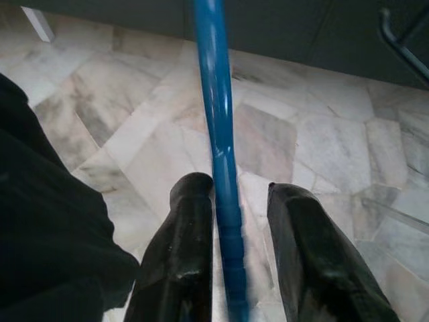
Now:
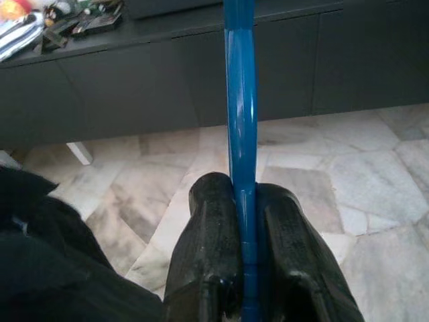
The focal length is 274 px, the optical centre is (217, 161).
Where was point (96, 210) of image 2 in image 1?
[51, 97]
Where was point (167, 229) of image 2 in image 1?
[124, 139]
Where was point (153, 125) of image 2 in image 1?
[131, 20]
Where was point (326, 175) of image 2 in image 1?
[294, 129]
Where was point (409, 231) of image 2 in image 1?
[345, 200]
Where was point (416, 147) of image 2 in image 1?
[385, 127]
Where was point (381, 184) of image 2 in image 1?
[340, 153]
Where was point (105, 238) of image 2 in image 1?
[56, 130]
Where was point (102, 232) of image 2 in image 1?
[54, 123]
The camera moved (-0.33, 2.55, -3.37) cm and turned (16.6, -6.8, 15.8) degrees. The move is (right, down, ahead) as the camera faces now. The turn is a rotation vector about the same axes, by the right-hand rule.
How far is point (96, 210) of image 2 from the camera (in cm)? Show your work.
Same point in image 1: (51, 97)
Lens distortion: small
With the camera's turn undone = (51, 97) rotated by (-16.6, 6.8, -15.8) degrees = (93, 218)
Shift in y = 218 − 210 = 8 px, too small to triangulate
Depth ≈ 108.2 cm
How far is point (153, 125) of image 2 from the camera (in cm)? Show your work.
Same point in image 1: (131, 20)
Lens distortion: small
With the camera's turn undone = (131, 20) rotated by (-16.6, 6.8, -15.8) degrees = (150, 132)
Shift in y = 132 − 125 = 7 px, too small to triangulate
Depth ≈ 96.0 cm
